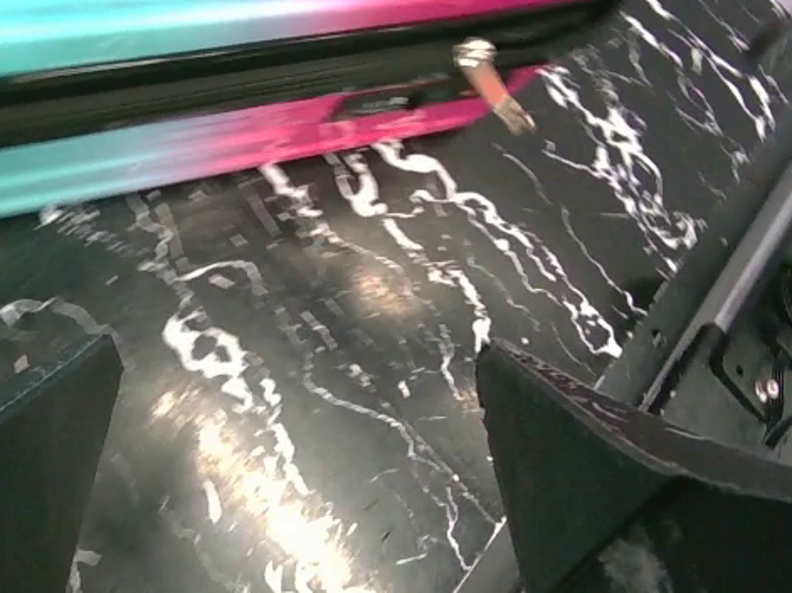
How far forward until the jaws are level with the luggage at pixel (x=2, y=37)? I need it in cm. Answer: 8.2 centimetres more.
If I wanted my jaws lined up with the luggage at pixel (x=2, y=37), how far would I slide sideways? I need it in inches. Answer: 3.2 inches left, roughly.
